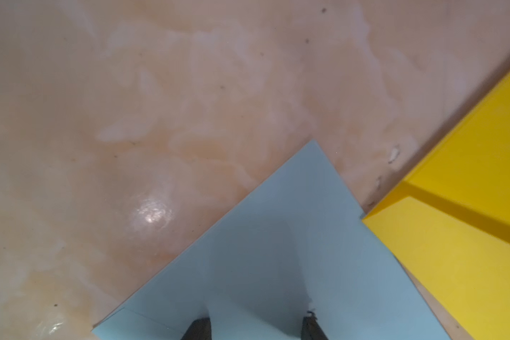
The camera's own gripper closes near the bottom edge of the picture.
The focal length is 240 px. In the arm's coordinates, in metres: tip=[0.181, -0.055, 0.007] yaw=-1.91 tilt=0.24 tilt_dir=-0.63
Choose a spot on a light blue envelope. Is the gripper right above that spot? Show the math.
Light blue envelope: at (290, 255)
Spot straight below the gripper: (251, 330)
Gap right in the picture ≈ 0.015 m
Gap up in the picture ≈ 0.031 m
Picture right, in the arm's axes = (cos(yaw), sin(yaw)) = (cos(-1.91), sin(-1.91)) = (-0.333, -0.943)
Picture up, in the arm's axes = (-sin(yaw), cos(yaw)) = (0.943, -0.333)
Move = gap right × picture right + gap up × picture up = 0.015 × (-0.333, -0.943) + 0.031 × (0.943, -0.333) = (0.024, -0.024) m
Target = tip + move = (0.181, -0.055) + (0.024, -0.024) = (0.205, -0.079) m
Distance to move = √(0.024² + (-0.024)²) = 0.034 m
Lined up (within 0.02 m)? 0.034 ≥ 0.02, so no
